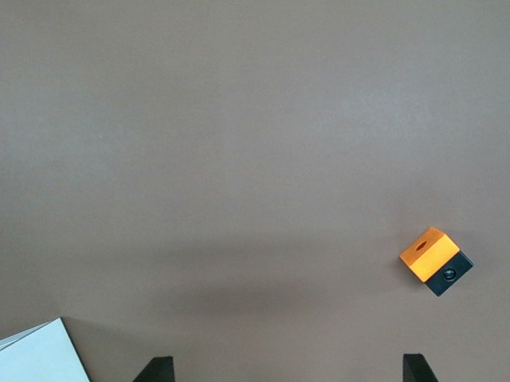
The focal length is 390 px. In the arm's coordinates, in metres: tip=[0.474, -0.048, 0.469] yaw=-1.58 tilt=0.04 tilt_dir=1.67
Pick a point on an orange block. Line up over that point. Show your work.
Orange block: pixel (435, 261)
Spot straight below the gripper: (318, 220)
Offset right in the image ≈ 0.172 m
Offset up in the image ≈ -0.052 m
Image right, in the arm's axes = (cos(yaw), sin(yaw)) = (cos(-1.58), sin(-1.58)) = (-0.009, -1.000)
Image up, in the arm's axes = (-sin(yaw), cos(yaw)) = (1.000, -0.009)
Move = offset right * image right + offset up * image up = 0.172 * (-0.009, -1.000) + (-0.052) * (1.000, -0.009) = (-0.054, -0.172) m
Target = tip + move = (0.474, -0.048) + (-0.054, -0.172) = (0.420, -0.220) m
Length of the move = sqrt((-0.054)^2 + (-0.172)^2) = 0.180 m
Lined up before moving (within 0.02 m)? 0.180 >= 0.02, so no
